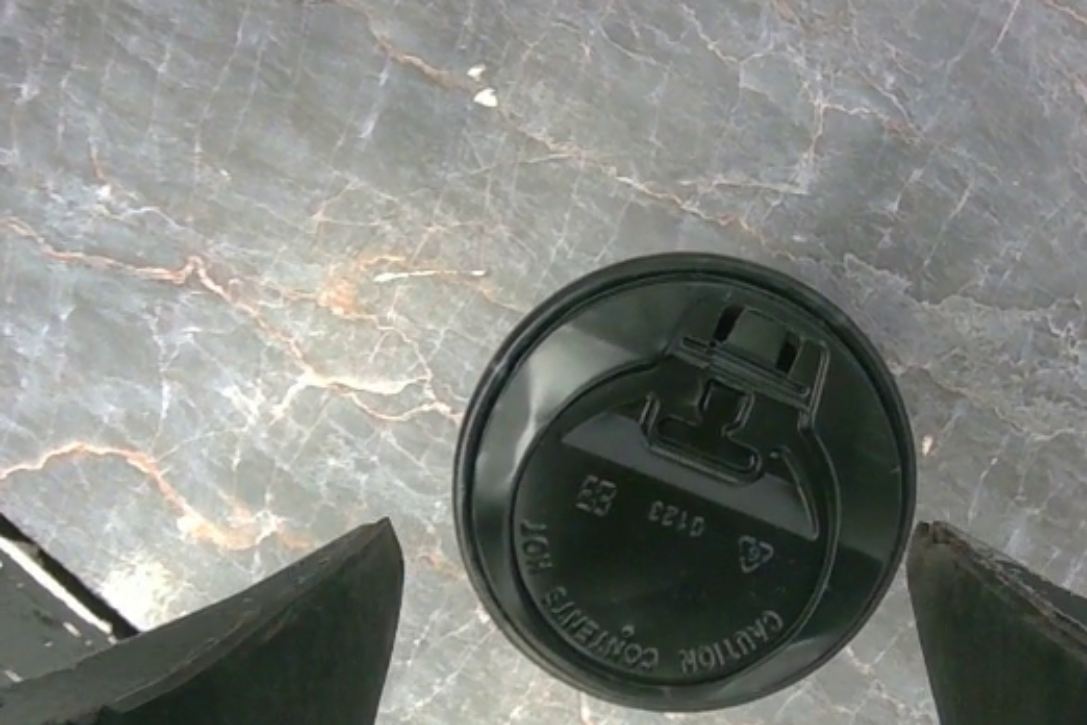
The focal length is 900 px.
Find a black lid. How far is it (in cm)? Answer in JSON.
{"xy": [688, 463], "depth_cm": 16.4}
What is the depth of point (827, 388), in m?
0.16
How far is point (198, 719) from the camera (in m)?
0.09
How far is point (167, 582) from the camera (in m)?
0.30
